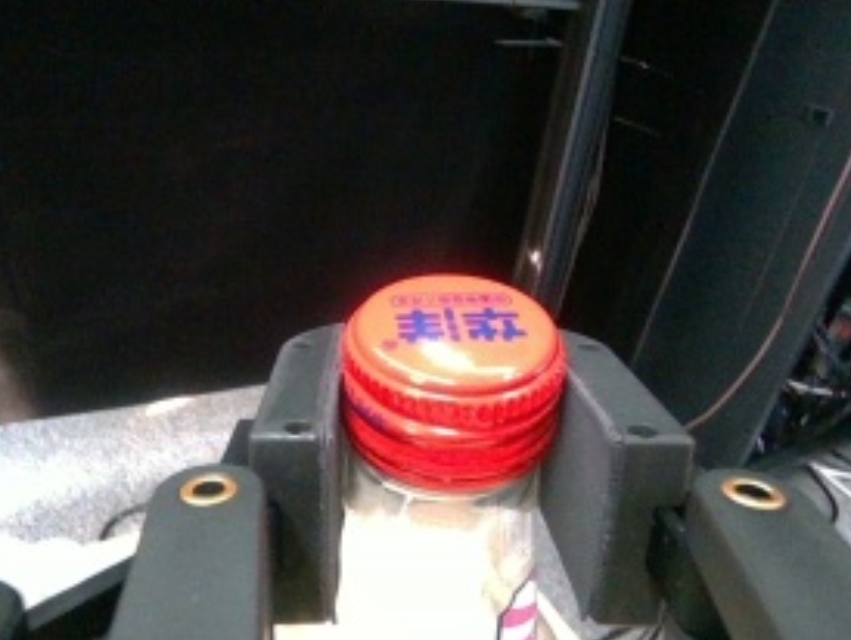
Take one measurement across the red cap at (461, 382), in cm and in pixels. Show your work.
Physical span ≈ 2.8 cm
Edges: (343, 382), (563, 382)
Span in pixels = 563 - 343 = 220 px
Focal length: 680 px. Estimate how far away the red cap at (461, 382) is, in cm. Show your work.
Depth = focal length × physical span / span in pixels = 680 × 2.8 / 220 = 8.7 cm
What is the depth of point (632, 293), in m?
1.398
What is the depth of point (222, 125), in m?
1.144
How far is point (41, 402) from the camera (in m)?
1.302
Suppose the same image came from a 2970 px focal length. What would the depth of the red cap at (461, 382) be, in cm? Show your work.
Depth = focal length × physical span / span in pixels = 2970 × 2.8 / 220 = 37.8 cm
